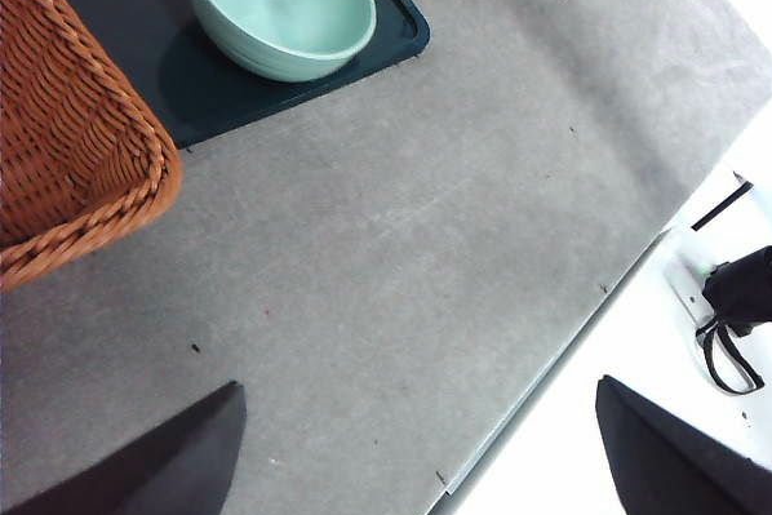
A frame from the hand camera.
closer object to fingertips the teal bowl at (291, 21) vs the basket at (91, 161) - The basket
